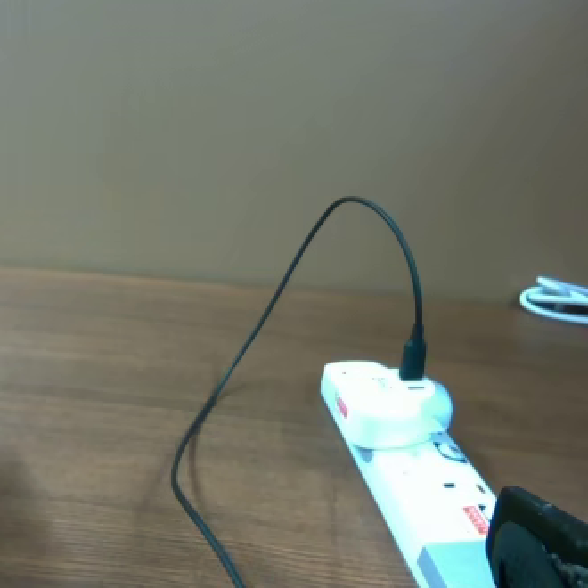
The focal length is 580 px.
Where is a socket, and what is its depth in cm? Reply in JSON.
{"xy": [430, 506], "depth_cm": 31.7}
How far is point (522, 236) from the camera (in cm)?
62.6
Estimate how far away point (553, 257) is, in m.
0.635
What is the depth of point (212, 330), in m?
0.541
